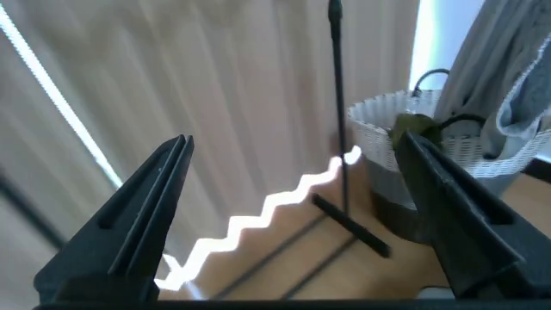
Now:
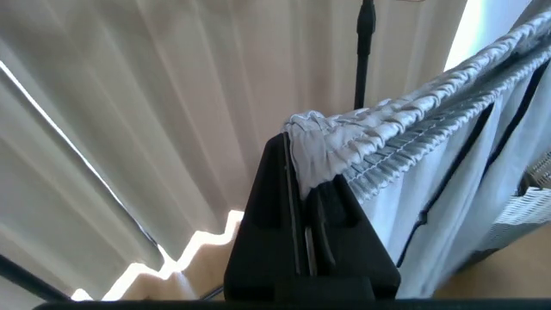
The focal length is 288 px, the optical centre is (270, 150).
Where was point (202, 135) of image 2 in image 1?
[205, 134]
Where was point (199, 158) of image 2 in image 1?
[202, 157]
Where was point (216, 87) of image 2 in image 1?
[215, 86]
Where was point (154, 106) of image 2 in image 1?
[162, 104]
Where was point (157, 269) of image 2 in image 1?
[167, 279]
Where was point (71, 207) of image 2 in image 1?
[85, 211]
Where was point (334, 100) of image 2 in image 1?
[319, 98]
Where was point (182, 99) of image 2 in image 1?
[186, 99]
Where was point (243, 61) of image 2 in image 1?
[236, 64]
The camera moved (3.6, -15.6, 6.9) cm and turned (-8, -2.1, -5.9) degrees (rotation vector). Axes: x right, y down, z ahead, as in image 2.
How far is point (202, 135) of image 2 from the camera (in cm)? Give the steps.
In image 1: (205, 134)
Lens distortion: small
With the camera's turn undone = (205, 134) rotated by (8, 2.1, 5.9) degrees = (219, 87)
Shift in y = 87 − 135 = -48 px
Pixels from centre = 87 − 150 = -63 px
Depth = (focal length × move down − pixels from centre × move ahead) ÷ shift = (288 × (-15.6) − (-63) × 6.9) ÷ (-48) = (-4492.8 − (-434.7)) ÷ (-48) = -4058.1 ÷ (-48) = 84.5 cm
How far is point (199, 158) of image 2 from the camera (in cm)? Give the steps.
In image 1: (202, 157)
Lens distortion: small
With the camera's turn undone = (202, 157) rotated by (8, 2.1, 5.9) degrees = (214, 110)
Shift in y = 110 − 158 = -48 px
Pixels from centre = 110 − 150 = -40 px
Depth = (focal length × move down − pixels from centre × move ahead) ÷ shift = (288 × (-15.6) − (-40) × 6.9) ÷ (-48) = (-4492.8 − (-276)) ÷ (-48) = -4216.8 ÷ (-48) = 87.9 cm
